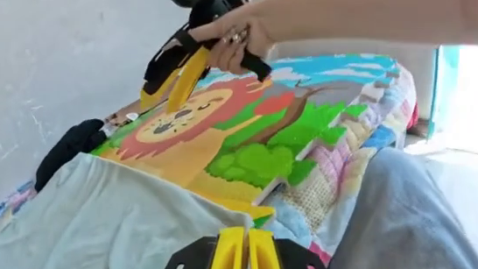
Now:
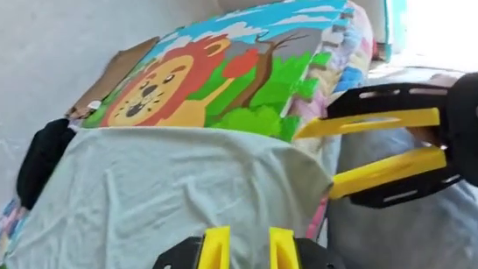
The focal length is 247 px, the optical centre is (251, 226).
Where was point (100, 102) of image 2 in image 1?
[138, 114]
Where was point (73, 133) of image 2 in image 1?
[104, 137]
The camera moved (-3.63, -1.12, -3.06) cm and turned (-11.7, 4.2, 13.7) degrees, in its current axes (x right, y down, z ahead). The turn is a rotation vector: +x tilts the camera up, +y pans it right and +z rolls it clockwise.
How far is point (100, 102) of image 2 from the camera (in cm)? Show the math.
In image 1: (138, 114)
Lens distortion: too large to triangulate
Depth by eye ≈ 71.1 cm
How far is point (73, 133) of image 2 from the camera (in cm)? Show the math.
In image 1: (104, 137)
Lens distortion: too large to triangulate
Depth by eye ≈ 63.1 cm
